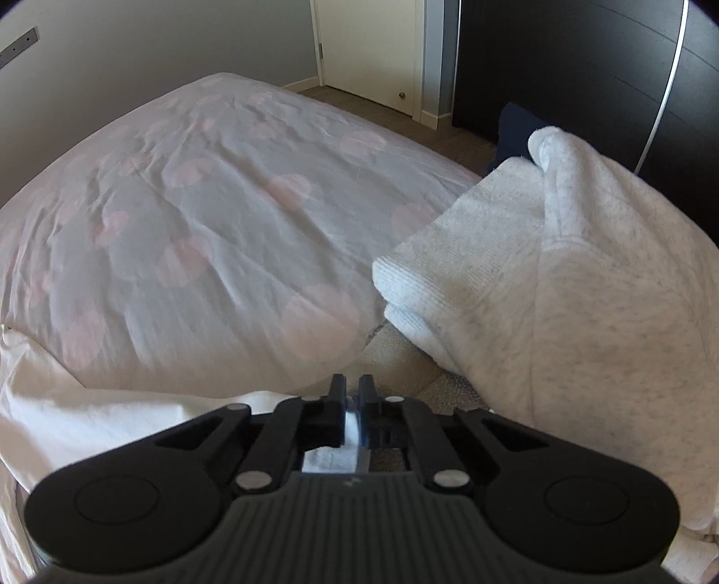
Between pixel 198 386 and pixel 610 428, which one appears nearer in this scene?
pixel 610 428

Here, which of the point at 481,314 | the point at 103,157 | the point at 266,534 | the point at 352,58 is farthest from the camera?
the point at 352,58

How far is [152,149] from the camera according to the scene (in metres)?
0.500

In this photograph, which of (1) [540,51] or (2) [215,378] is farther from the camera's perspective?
(1) [540,51]

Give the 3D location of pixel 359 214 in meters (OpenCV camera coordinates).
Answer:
(0.007, -0.089, 0.352)

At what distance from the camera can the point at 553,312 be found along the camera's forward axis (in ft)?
0.371

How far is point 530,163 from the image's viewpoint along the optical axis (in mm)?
200

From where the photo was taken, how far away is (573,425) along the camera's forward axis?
0.097 meters

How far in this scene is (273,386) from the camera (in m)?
0.242

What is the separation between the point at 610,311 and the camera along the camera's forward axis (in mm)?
102

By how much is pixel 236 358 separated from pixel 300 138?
1.161ft

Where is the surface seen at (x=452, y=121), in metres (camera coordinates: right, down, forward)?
(0.465, -0.827, 1.368)

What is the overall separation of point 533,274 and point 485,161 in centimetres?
129.1

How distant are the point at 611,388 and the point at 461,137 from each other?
1.490m

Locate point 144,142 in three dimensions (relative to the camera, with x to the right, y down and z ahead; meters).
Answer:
(-0.424, -0.316, 0.531)

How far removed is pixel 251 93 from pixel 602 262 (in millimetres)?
756

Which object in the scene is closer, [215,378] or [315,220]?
[215,378]

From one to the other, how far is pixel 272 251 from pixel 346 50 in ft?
5.730

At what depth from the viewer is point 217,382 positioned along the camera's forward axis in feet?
0.797

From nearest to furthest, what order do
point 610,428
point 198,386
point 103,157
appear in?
point 610,428 → point 198,386 → point 103,157

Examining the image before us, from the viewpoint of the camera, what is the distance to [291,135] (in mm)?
469

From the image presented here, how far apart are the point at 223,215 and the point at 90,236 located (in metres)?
0.225

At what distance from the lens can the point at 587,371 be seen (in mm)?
100
